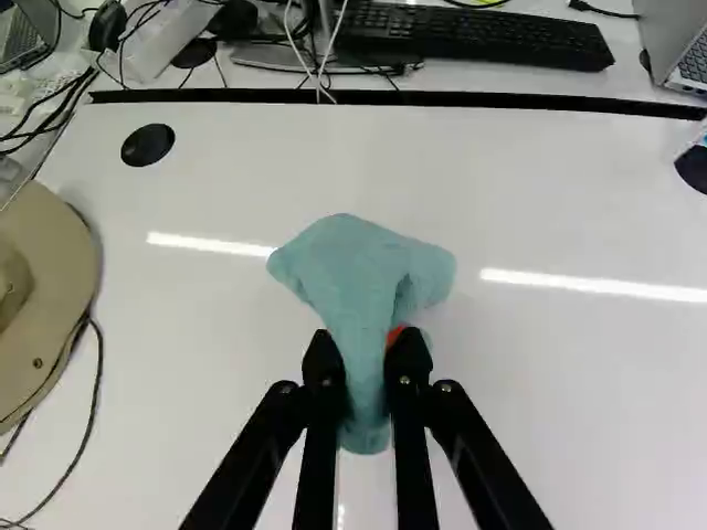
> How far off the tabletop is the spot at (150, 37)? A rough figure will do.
54 mm.
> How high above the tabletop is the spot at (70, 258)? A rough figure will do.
20 mm.
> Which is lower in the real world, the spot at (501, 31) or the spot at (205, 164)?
The spot at (205, 164).
